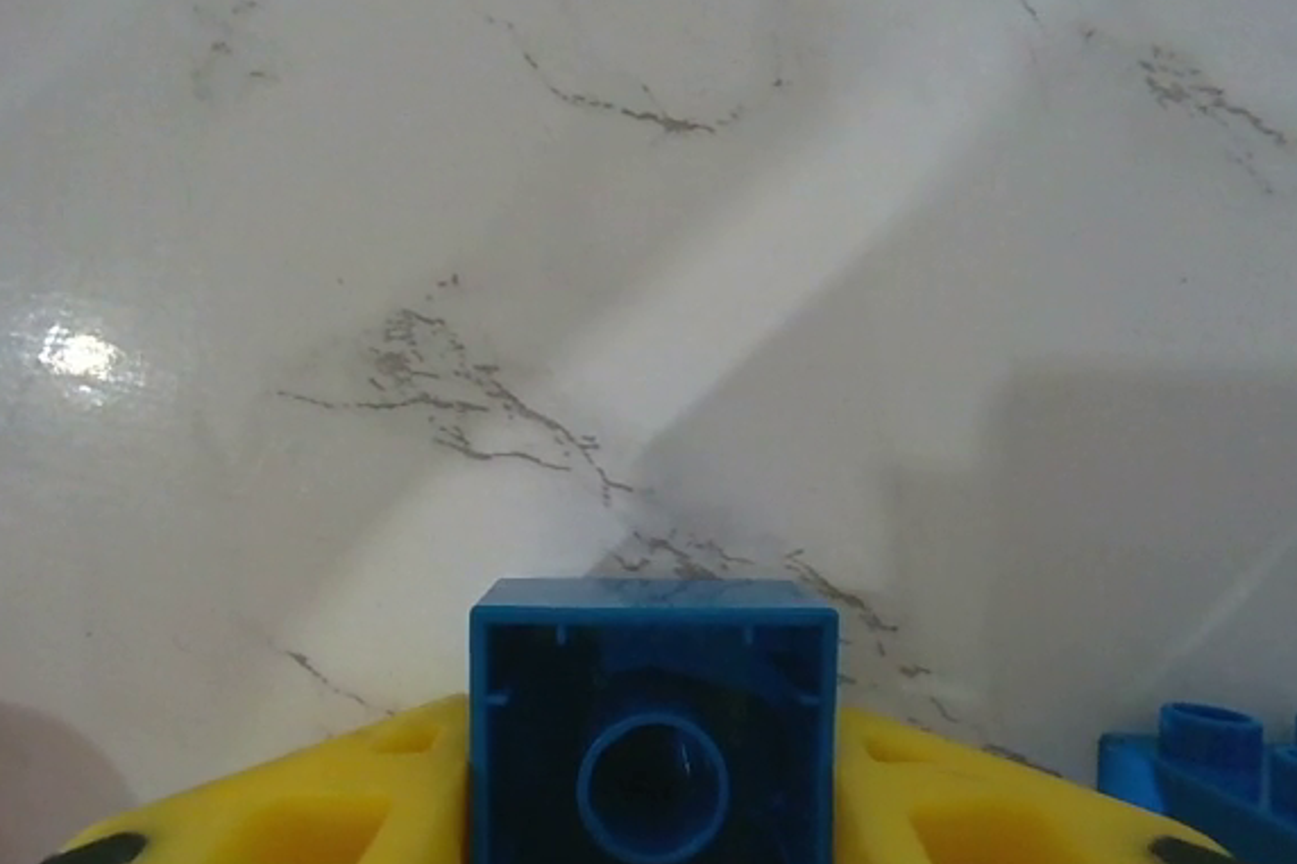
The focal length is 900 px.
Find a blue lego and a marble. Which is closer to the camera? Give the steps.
Blue lego: at (654, 715), depth ≈ 7.7 cm
Marble: at (876, 230), depth ≈ 10.4 cm
Depths: 7.7 < 10.4
Closer: blue lego
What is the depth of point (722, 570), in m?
0.100
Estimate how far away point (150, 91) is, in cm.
9.9
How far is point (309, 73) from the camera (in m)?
0.100
